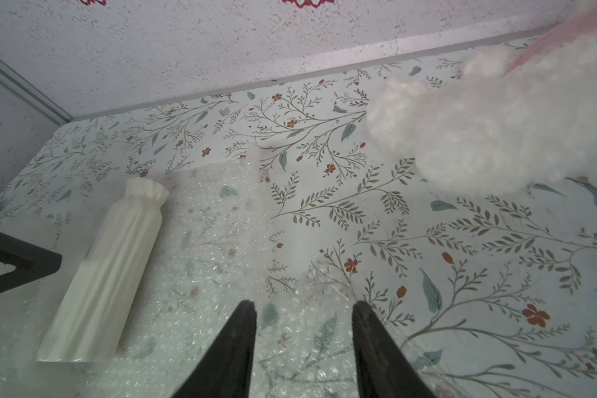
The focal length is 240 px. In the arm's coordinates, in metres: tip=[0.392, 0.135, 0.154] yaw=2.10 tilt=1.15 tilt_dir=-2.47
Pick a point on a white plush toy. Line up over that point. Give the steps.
White plush toy: at (543, 115)
Where the gripper would land: (355, 350)
Error right in the picture ≈ 0.130 m
Error up in the picture ≈ 0.087 m
Picture right, in the arm's axes = (cos(yaw), sin(yaw)) = (cos(2.10), sin(2.10)) = (-0.505, 0.863)
Picture up, in the arm's axes = (-sin(yaw), cos(yaw)) = (-0.863, -0.505)
Move = error right × picture right + error up × picture up = 0.130 × (-0.505, 0.863) + 0.087 × (-0.863, -0.505) = (-0.141, 0.068) m
New position = tip + move = (0.392, 0.135) + (-0.141, 0.068) = (0.251, 0.203) m
Distance to move = √((-0.141)² + 0.068²) = 0.157 m
Lined up already (within 0.02 m)? 0.157 ≥ 0.02, so no
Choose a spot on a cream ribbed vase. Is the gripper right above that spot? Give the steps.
Cream ribbed vase: at (85, 330)
Where the gripper would land: (355, 350)
Error right in the picture ≈ -0.266 m
Error up in the picture ≈ 0.017 m
Picture right, in the arm's axes = (cos(yaw), sin(yaw)) = (cos(2.10), sin(2.10)) = (-0.505, 0.863)
Picture up, in the arm's axes = (-sin(yaw), cos(yaw)) = (-0.863, -0.505)
Move = error right × picture right + error up × picture up = -0.266 × (-0.505, 0.863) + 0.017 × (-0.863, -0.505) = (0.120, -0.238) m
New position = tip + move = (0.392, 0.135) + (0.120, -0.238) = (0.512, -0.103) m
Distance to move = √(0.120² + (-0.238)²) = 0.267 m
Lined up (within 0.02 m)? 0.267 ≥ 0.02, so no
